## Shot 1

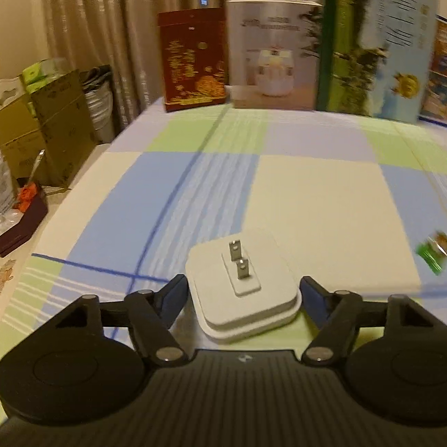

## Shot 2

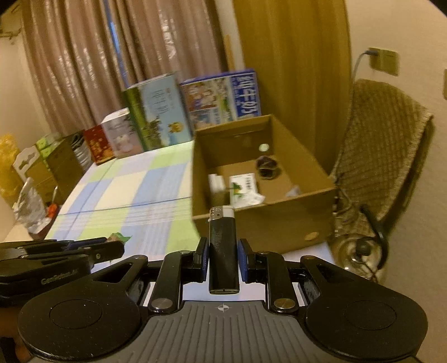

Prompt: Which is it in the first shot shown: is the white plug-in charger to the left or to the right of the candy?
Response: left

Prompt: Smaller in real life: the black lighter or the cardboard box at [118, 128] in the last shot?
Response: the black lighter

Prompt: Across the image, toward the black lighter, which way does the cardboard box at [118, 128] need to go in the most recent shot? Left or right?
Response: right

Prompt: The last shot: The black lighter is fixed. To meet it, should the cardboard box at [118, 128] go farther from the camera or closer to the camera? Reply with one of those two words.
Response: closer

